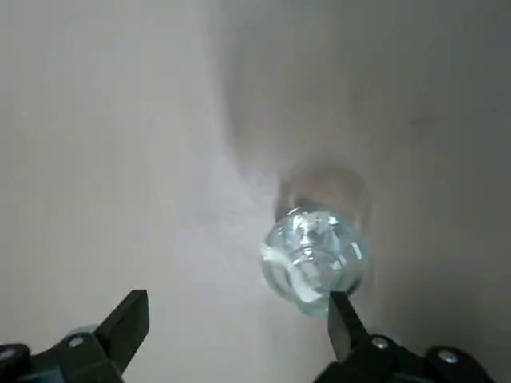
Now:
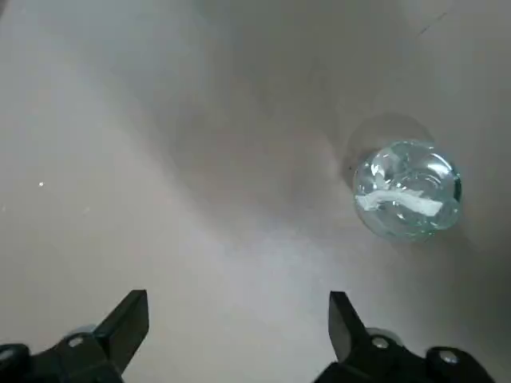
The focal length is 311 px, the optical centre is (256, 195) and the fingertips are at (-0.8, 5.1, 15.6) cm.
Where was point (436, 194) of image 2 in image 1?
[329, 281]
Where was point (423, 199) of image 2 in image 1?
[305, 284]
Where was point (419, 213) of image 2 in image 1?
[297, 293]
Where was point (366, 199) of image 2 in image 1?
[266, 250]
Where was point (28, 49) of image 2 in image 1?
out of view
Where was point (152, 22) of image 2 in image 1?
out of view
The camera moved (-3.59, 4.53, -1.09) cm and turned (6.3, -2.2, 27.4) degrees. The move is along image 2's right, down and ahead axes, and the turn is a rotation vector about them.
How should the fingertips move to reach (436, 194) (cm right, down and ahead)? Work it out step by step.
Same point in image 1: (329, 281)
Lens distortion: small
With the camera's turn undone = (329, 281) rotated by (-6.3, 2.2, -27.4) degrees = (385, 270)
Shift in y = 270 - 194 = 76 px
Pixels from centre = 270 - 195 = 75 px
Depth = (focal length * move down - pixels from centre * move ahead) / shift = (311 * 4.53 - 75 * (-1.09)) / 76 = (1408.83 - (-81.75)) / 76 = 1490.58 / 76 = 19.6 cm
Right of the camera = (x - centre x) * depth / focal length = (436 - 256) * 19.6 / 311 = 11.3 cm
Down from the camera = (y - centre y) * depth / focal length = (194 - 195) * 19.6 / 311 = -0.1 cm
Offset = (right, down, depth) - fingertips = (11.3, -0.1, 19.6) - (-0.8, 5.1, 15.6) = (12.1, -5.2, 4.0) cm
Between the fingers? no
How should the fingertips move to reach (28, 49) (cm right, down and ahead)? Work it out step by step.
Same point in image 1: out of view, so can't triangulate
Estimated depth ~ 25.6 cm
Right of the camera ~ -19.0 cm
Down from the camera ~ -12.2 cm
Offset = (right, down, depth) - fingertips = (-19.0, -12.2, 25.6) - (-0.8, 5.1, 15.6) = (-18.2, -17.3, 10.0) cm
Between the fingers? no
